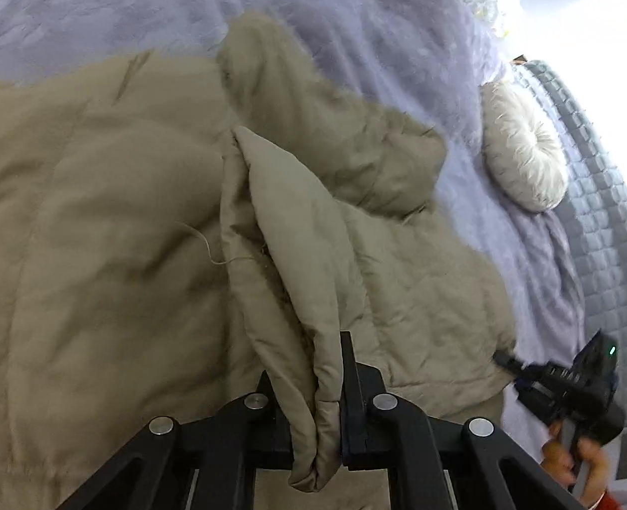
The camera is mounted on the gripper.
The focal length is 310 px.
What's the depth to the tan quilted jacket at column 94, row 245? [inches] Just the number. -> 3.9
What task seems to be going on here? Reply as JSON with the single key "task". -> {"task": "handling or folding a garment on a bed"}
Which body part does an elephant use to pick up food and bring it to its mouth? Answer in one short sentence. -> An elephant uses its trunk.
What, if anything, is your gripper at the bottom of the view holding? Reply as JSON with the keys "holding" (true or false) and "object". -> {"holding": true, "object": "tan fabric"}
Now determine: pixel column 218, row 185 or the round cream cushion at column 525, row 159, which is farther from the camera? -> round cream cushion at column 525, row 159
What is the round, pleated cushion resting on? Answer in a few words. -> On the pale purple bedding
